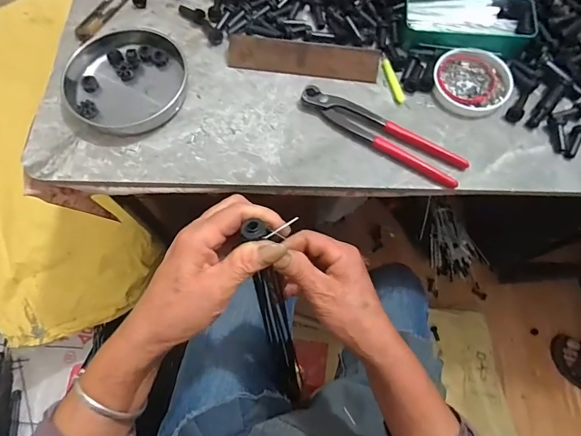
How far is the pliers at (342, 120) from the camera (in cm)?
42.6
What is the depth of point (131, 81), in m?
0.44
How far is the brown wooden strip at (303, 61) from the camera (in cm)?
45.7
